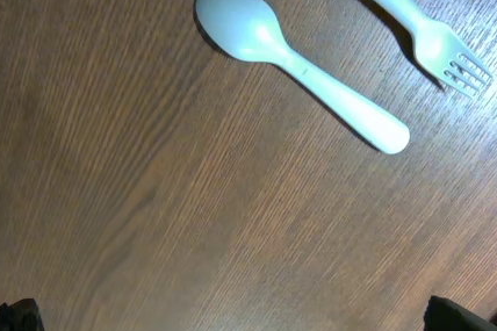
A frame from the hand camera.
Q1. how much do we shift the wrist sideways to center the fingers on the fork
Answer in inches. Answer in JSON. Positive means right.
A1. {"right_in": 5.1}

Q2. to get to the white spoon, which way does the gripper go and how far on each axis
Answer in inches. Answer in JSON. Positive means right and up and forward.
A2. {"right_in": 0.3, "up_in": 2.6, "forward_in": 6.1}

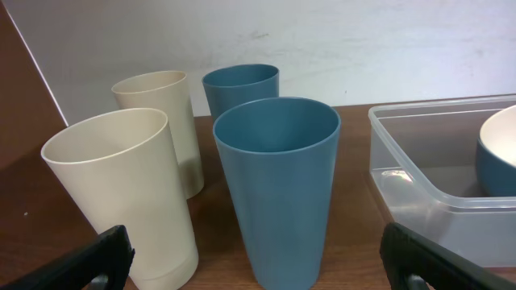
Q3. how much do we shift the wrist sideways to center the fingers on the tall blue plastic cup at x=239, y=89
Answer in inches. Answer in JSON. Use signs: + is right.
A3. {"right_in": -0.8}

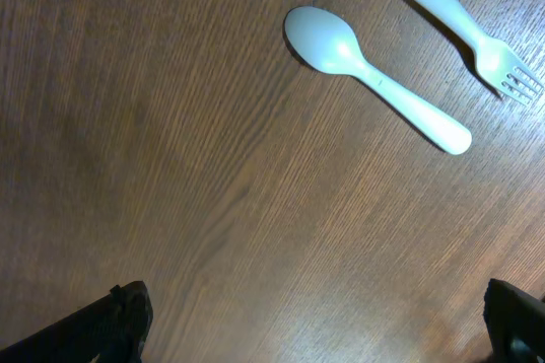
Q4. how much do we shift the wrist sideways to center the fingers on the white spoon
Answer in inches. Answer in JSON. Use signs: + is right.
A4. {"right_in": 0.3}

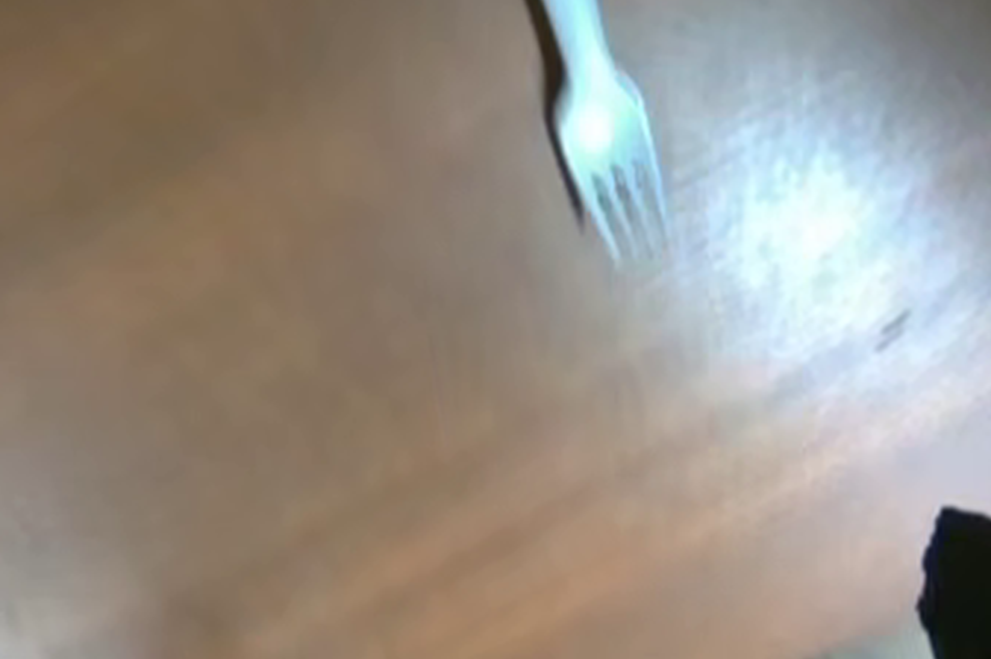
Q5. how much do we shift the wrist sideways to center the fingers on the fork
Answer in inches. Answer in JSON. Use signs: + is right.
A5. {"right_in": 1.9}

